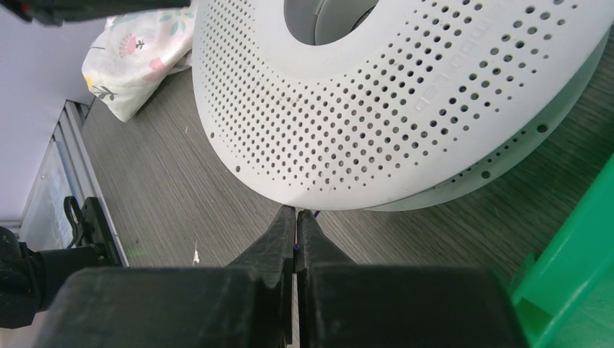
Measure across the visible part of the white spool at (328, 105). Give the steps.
Physical span ≈ 18.3 cm
Edges: (197, 105), (572, 105)
Span in the image = 572 - 197 = 375 px
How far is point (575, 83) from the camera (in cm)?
12.7
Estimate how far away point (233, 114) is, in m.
0.162
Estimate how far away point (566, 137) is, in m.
0.135
